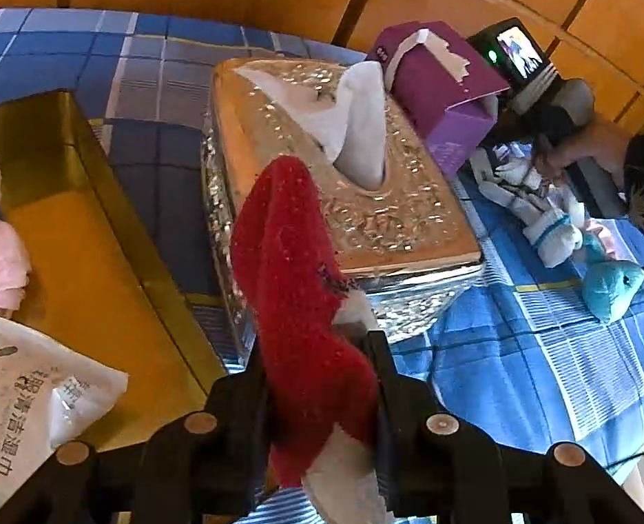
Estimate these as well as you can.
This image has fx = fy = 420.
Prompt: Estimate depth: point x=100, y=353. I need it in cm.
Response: 20.3 cm

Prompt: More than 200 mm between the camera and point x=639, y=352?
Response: yes

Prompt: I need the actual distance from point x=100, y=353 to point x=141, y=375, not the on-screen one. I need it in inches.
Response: 1.0 in

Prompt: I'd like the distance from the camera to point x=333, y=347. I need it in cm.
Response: 10.1 cm

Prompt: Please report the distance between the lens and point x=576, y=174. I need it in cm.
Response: 33.4 cm

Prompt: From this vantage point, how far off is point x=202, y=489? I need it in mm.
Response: 67 mm

